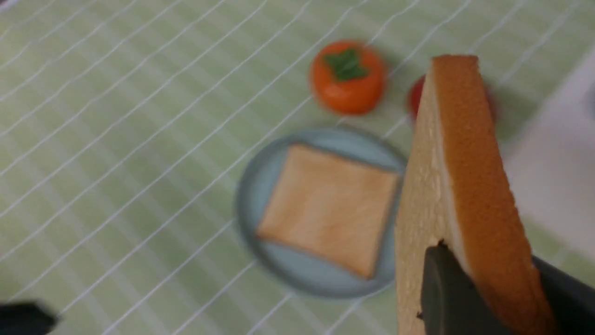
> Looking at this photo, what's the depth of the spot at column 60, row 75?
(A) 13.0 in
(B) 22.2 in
(B) 22.2 in
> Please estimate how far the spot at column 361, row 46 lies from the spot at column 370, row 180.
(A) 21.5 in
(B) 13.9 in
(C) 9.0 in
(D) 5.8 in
(D) 5.8 in
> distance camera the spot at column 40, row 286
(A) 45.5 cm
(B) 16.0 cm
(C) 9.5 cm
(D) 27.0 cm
(A) 45.5 cm
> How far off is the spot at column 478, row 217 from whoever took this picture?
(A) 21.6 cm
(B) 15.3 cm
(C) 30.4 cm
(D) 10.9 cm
(D) 10.9 cm
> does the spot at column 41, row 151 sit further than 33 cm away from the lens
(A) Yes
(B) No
(A) Yes
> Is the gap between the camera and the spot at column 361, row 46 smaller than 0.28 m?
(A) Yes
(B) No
(B) No
